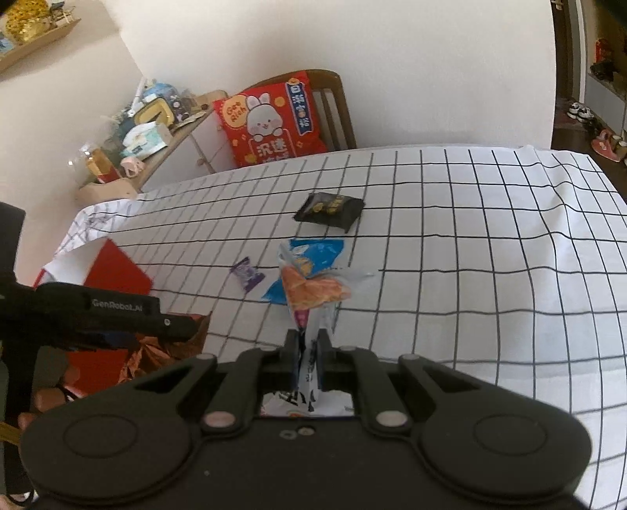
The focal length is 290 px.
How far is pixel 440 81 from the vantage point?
0.77 metres

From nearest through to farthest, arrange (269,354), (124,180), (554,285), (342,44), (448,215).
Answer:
(269,354) → (554,285) → (448,215) → (124,180) → (342,44)

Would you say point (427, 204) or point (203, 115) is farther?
point (203, 115)

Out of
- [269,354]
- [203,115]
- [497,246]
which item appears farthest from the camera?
[203,115]

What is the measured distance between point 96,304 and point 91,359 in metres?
0.22

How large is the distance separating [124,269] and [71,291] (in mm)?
266

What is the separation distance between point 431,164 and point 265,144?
0.73m

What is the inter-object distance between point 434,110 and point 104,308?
1.10 m

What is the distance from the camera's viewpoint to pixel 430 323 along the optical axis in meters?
0.24

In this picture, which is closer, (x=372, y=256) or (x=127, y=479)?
(x=127, y=479)

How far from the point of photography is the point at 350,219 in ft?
1.08

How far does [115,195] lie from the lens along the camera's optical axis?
2.212ft

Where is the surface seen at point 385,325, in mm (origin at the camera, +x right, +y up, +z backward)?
(70, -51, -253)

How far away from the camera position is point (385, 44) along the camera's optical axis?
72.1cm

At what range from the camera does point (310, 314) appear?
0.14 metres

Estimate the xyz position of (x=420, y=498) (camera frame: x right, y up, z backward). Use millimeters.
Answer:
(18, -38, -34)

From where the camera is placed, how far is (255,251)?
0.37 meters

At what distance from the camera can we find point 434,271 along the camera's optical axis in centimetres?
26.7

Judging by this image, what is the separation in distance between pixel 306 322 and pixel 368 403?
7.4 centimetres

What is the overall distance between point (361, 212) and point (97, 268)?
0.35m

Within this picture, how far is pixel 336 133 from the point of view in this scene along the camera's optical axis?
97.9 centimetres

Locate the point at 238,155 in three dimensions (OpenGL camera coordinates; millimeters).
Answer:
(-262, 416, -1012)

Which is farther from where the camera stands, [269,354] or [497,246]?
[497,246]
